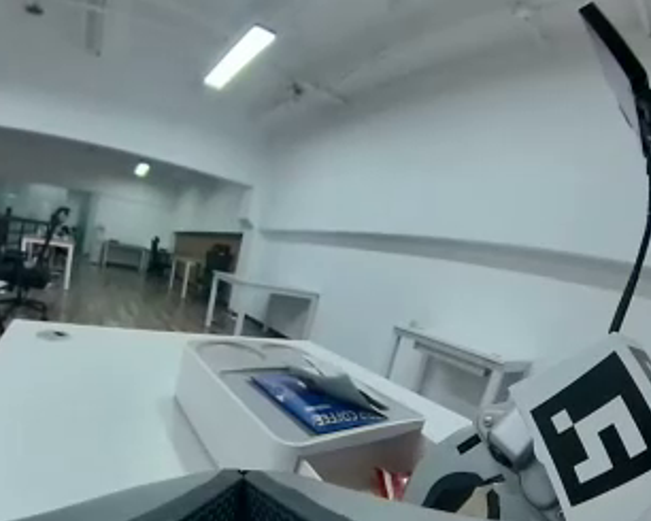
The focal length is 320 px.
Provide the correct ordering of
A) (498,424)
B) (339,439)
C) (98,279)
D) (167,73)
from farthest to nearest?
(98,279)
(167,73)
(339,439)
(498,424)

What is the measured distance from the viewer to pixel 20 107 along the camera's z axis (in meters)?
2.66

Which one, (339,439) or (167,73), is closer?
(339,439)

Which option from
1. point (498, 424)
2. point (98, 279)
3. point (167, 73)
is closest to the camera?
point (498, 424)

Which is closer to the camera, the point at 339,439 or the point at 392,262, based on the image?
the point at 339,439

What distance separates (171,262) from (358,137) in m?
3.71

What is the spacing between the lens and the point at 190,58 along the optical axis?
348.2cm

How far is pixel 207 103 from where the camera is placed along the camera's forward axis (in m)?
4.17

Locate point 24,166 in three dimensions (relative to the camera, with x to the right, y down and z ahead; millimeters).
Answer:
(-4207, -1584, 3379)

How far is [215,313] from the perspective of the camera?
14.890 feet

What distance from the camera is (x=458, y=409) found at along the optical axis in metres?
2.26

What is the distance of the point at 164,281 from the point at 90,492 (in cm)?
567.8

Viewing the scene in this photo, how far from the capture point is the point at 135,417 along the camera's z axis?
29.6 cm

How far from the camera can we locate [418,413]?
33.2 cm

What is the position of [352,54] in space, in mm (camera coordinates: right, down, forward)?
(354, -2129, 3206)

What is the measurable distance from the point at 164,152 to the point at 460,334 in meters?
4.00

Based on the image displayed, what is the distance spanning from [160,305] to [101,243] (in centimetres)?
162.2

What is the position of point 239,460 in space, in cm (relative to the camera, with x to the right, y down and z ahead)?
(-6.6, 16.8, 23.1)

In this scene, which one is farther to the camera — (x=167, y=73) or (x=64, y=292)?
(x=167, y=73)

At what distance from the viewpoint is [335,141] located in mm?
3833

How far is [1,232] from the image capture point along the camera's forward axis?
2620mm

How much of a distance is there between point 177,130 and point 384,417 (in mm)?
4612

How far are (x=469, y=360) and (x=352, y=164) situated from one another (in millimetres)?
2415
